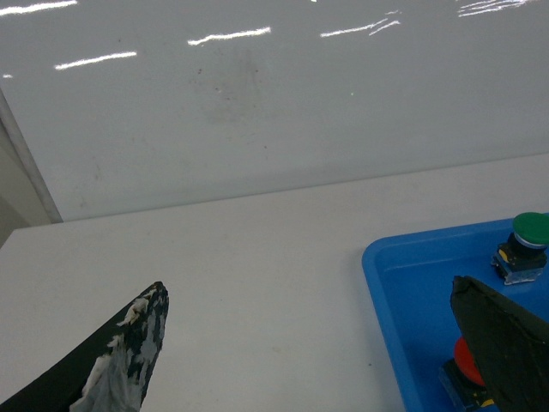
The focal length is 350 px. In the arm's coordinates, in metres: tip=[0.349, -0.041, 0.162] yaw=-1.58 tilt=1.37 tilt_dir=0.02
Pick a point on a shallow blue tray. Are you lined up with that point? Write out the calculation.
Shallow blue tray: pixel (410, 269)
Going straight down, the gripper lands: below the picture
Error right in the picture: about 0.100 m
Error up in the picture: about 0.178 m
Picture right, in the arm's axes = (cos(yaw), sin(yaw)) = (cos(-1.58), sin(-1.58)) = (-0.009, -1.000)
Picture up, in the arm's axes = (-sin(yaw), cos(yaw)) = (1.000, -0.009)
Move = error right * picture right + error up * picture up = 0.100 * (-0.009, -1.000) + 0.178 * (1.000, -0.009) = (0.177, -0.102) m
Goal = tip + move = (0.349, -0.041) + (0.177, -0.102) = (0.526, -0.143) m
Distance to move = sqrt(0.177^2 + (-0.102)^2) = 0.204 m
Lined up (within 0.02 m)? 0.204 >= 0.02, so no
